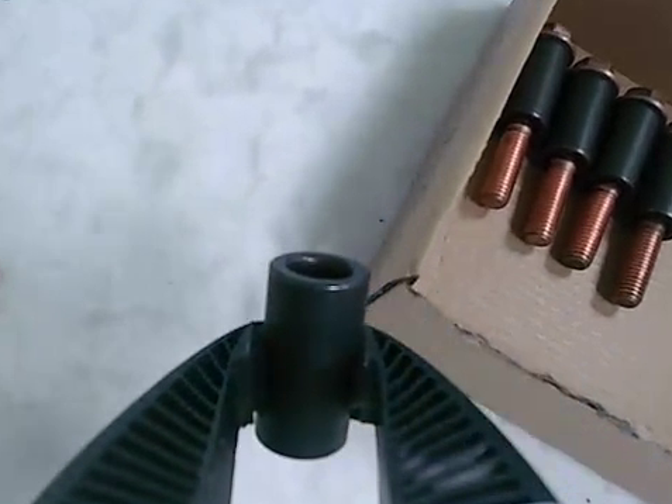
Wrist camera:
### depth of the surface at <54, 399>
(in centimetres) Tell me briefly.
I'd say 16.6 cm.

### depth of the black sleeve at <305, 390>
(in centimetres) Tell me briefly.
I'd say 12.3 cm.

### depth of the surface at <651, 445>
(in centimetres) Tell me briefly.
I'd say 15.3 cm.

